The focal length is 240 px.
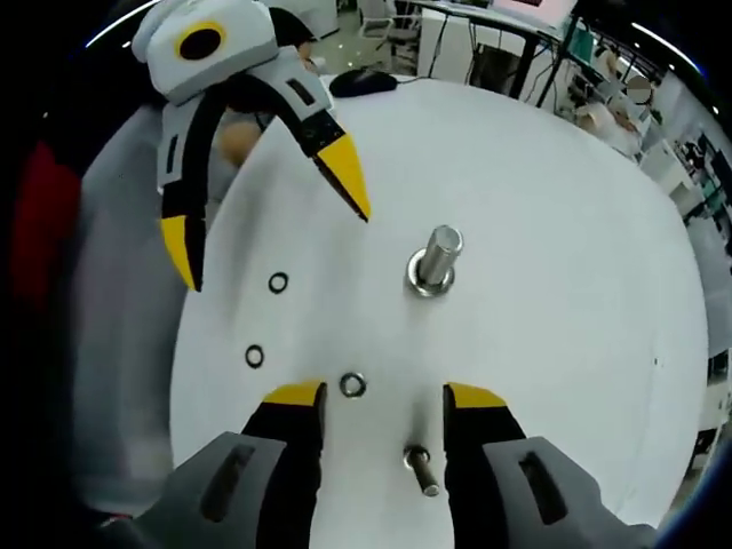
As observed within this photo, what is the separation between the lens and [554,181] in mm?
232

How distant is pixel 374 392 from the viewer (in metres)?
0.159

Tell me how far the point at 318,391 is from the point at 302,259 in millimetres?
126

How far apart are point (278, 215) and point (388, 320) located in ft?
0.465

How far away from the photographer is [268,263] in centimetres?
19.6

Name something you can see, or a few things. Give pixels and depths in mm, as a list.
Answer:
- large upright bolt (437,259): 137 mm
- small upright bolt (420,467): 115 mm

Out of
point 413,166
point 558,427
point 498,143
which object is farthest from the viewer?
point 498,143

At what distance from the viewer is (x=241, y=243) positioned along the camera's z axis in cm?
20.5

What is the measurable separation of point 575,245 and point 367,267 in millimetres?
231

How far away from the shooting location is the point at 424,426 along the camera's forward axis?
149mm

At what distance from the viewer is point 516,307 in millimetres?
178

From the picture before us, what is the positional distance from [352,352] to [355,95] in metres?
0.356

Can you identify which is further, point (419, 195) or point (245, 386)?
point (419, 195)

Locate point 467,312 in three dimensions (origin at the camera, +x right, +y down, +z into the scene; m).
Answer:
(0.072, 0.026, 0.178)

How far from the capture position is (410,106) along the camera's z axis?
28.1cm

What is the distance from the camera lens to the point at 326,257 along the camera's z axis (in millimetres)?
197

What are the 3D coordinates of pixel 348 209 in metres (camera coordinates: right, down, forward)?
(-0.024, -0.063, 0.213)

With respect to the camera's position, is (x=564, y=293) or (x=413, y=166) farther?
(x=413, y=166)
